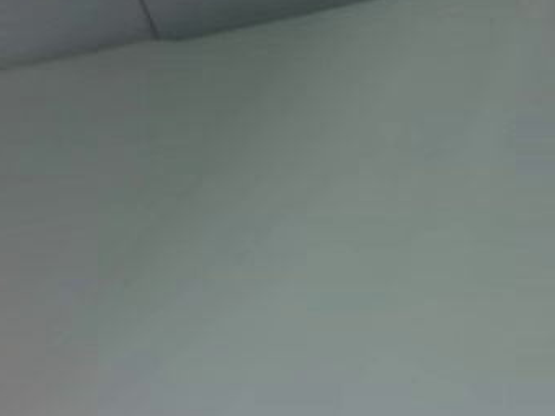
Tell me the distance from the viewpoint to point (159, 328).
About 54.0 centimetres from the camera.
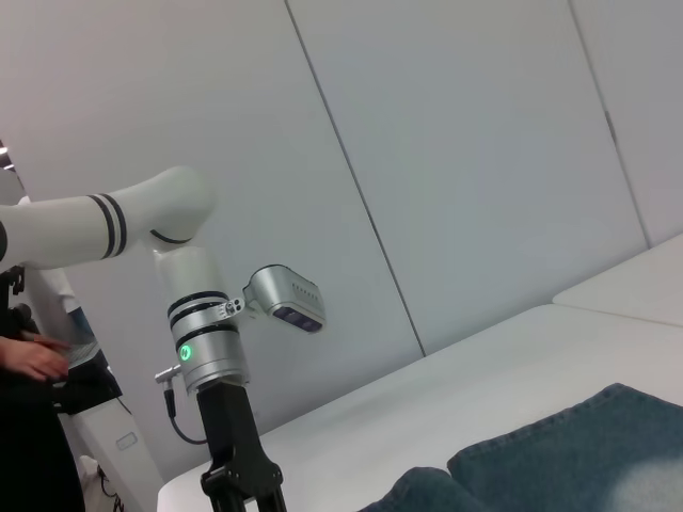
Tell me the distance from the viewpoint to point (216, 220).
About 85.6 centimetres from the camera.
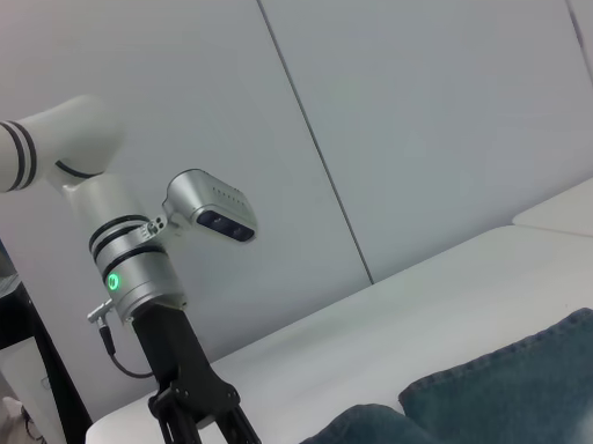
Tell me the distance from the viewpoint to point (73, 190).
About 62.1 centimetres from the camera.
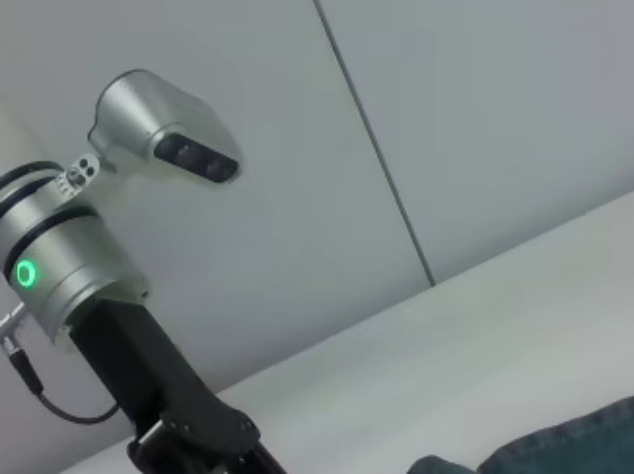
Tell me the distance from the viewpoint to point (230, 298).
About 90.6 centimetres from the camera.
